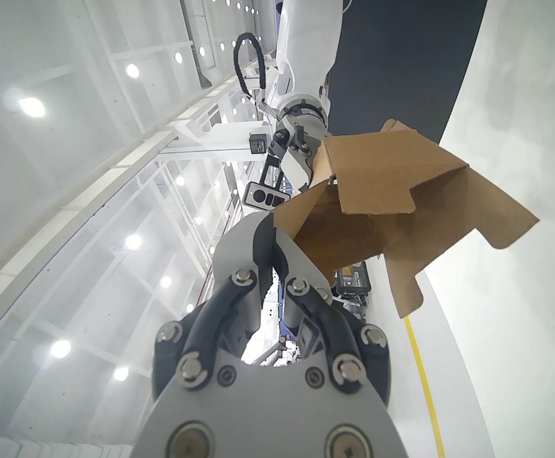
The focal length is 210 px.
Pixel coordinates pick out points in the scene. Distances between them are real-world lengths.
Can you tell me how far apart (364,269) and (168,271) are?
22.435 ft

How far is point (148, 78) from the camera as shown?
6.437 meters

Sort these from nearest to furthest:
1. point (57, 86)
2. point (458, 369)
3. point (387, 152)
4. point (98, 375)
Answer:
point (387, 152) → point (458, 369) → point (57, 86) → point (98, 375)

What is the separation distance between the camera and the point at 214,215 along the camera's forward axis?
9.162 m

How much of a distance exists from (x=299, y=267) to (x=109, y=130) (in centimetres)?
759.1

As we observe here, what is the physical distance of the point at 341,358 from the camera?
0.208 ft

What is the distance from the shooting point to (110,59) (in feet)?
16.800

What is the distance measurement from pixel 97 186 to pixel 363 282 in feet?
20.170

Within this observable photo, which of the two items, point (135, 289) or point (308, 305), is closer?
point (308, 305)

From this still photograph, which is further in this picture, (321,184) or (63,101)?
(63,101)

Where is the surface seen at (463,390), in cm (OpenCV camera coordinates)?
(115.8, 95.5, 111.6)

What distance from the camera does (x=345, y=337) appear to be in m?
0.069

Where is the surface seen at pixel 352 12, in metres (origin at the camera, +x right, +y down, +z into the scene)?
(0.302, -0.816, 0.706)

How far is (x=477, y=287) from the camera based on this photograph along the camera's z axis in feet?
1.235

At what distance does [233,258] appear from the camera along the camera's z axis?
0.095m

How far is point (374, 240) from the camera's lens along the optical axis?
163 mm

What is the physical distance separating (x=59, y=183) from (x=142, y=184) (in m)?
2.162

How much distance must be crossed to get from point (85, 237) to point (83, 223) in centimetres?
67.7

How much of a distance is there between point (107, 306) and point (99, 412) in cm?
301.0

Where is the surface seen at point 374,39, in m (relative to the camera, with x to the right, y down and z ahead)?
(0.405, -0.749, 0.753)

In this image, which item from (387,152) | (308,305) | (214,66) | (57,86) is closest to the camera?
(308,305)

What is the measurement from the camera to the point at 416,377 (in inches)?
64.63

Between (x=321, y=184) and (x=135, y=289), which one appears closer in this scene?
(x=321, y=184)
